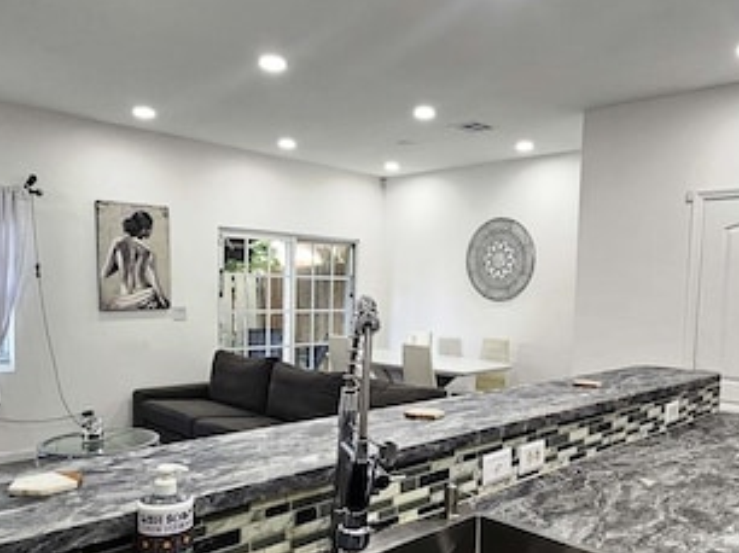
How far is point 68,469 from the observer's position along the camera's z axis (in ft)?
3.58

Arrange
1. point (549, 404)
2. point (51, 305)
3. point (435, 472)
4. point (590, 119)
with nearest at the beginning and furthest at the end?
point (435, 472)
point (549, 404)
point (590, 119)
point (51, 305)

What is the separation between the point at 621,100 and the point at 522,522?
359 centimetres

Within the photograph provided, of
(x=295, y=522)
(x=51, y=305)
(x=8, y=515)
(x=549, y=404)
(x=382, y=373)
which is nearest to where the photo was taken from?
(x=8, y=515)

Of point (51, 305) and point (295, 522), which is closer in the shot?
point (295, 522)

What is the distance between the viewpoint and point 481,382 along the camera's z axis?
5998 millimetres

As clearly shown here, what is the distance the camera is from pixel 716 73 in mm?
3543

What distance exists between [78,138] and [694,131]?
466 centimetres

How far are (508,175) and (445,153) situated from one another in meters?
0.74

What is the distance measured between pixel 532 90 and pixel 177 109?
2.68 metres

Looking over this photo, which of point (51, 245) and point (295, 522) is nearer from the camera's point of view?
point (295, 522)

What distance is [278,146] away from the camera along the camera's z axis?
6150 millimetres

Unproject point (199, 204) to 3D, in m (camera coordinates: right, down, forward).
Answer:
(-1.55, -0.63, 6.09)

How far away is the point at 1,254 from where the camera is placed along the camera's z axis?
4921mm

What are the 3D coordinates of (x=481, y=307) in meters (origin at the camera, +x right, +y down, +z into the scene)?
(1.24, 0.37, 6.52)

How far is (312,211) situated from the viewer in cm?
696

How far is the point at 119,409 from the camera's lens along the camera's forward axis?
5509 millimetres

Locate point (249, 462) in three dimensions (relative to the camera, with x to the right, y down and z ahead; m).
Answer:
(-0.22, 0.36, 1.16)

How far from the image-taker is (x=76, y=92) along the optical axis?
4.70m

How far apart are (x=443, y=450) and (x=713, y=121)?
3.38 m

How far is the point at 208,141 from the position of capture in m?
6.07

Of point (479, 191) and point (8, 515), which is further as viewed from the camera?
point (479, 191)

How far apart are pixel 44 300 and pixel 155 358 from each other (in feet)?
3.35
